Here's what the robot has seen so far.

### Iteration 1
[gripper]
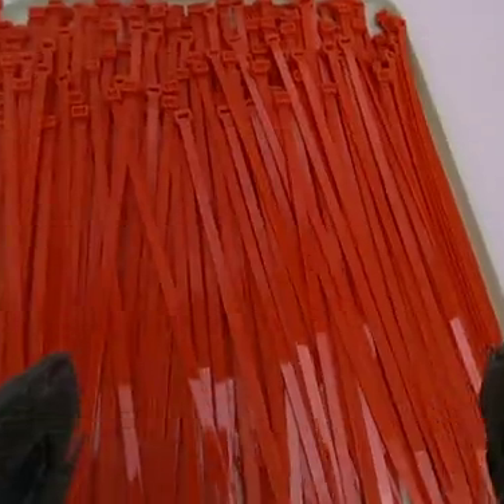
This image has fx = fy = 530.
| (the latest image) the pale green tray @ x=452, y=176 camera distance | 12.0 in |
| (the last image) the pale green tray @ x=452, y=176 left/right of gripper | right |

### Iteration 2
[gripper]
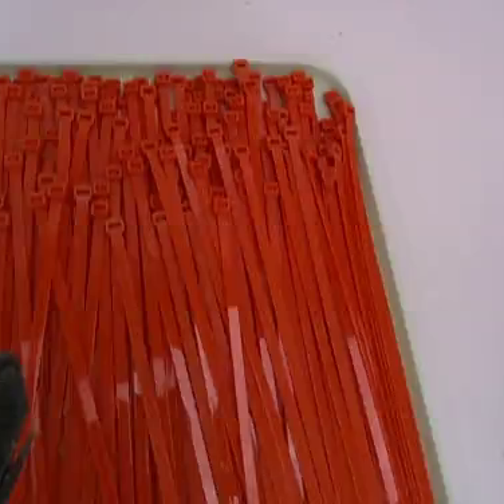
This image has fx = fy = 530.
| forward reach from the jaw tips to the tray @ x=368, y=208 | 8.5 in |

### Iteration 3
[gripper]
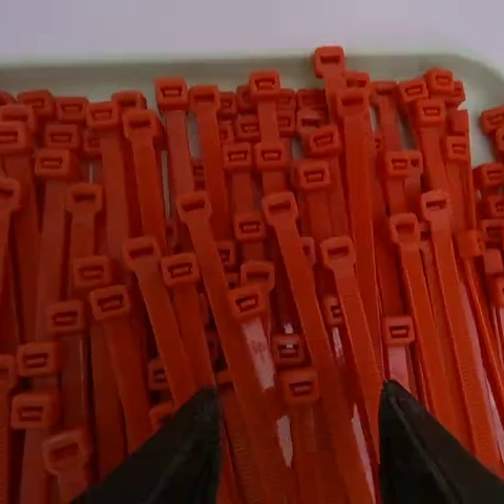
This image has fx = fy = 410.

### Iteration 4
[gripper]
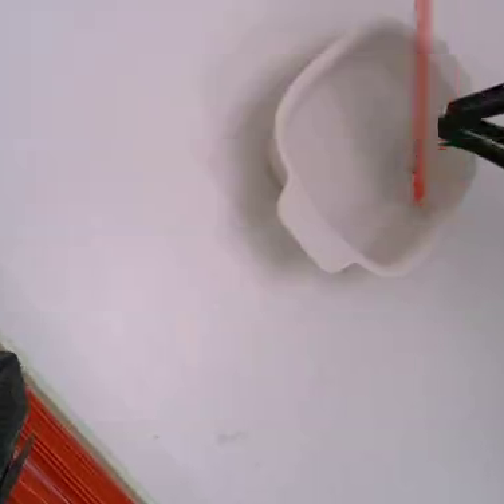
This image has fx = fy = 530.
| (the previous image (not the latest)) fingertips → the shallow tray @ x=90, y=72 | 4.4 in |
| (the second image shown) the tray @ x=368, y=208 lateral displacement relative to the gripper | right by 2.2 in |
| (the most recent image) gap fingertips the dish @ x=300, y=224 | 8.0 in |
